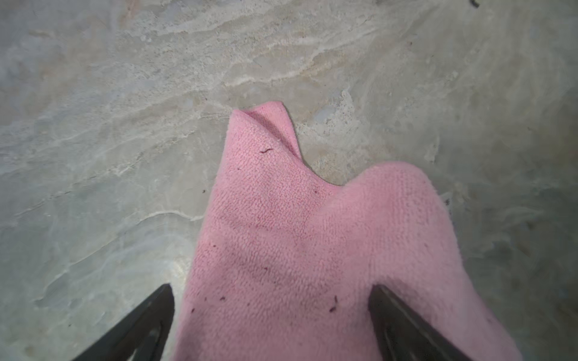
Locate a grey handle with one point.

No grey handle visible

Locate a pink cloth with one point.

(312, 244)

